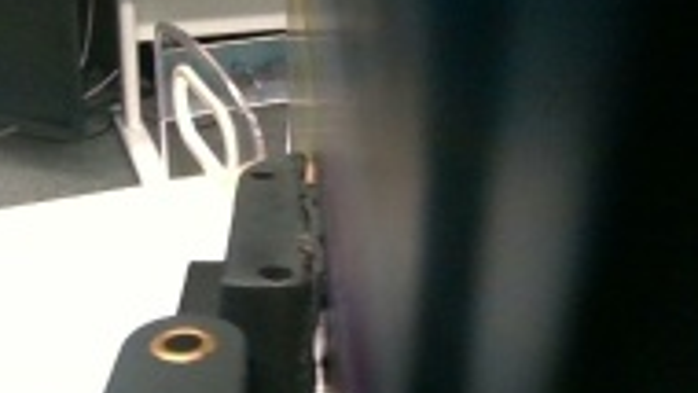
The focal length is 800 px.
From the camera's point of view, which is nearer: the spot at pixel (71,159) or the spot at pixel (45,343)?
The spot at pixel (45,343).
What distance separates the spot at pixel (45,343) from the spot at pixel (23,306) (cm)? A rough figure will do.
About 3 centimetres.
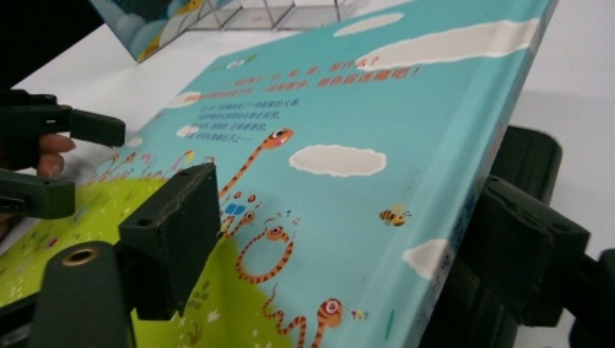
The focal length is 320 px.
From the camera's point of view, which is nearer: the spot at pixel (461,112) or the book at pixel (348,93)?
The spot at pixel (461,112).
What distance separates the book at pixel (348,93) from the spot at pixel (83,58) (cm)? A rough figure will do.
About 48 centimetres.
